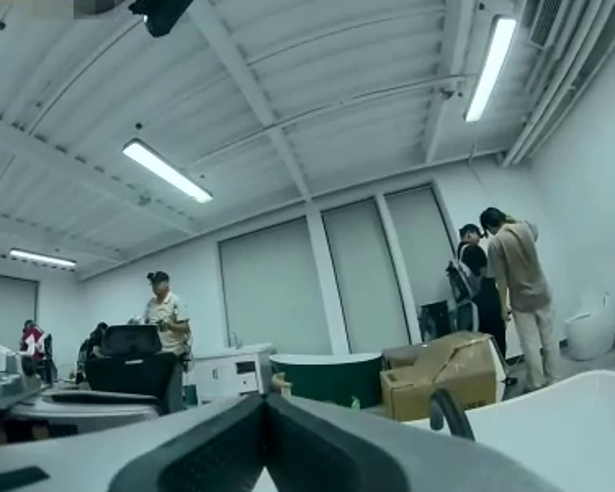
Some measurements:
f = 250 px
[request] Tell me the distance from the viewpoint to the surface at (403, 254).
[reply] 331.3 centimeters
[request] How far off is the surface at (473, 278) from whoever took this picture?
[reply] 225.9 centimeters
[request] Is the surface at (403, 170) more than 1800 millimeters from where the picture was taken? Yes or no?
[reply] yes
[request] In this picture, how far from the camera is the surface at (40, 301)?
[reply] 344.3 centimeters
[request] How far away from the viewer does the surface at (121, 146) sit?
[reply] 198.7 centimeters
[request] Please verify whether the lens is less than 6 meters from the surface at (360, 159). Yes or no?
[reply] yes
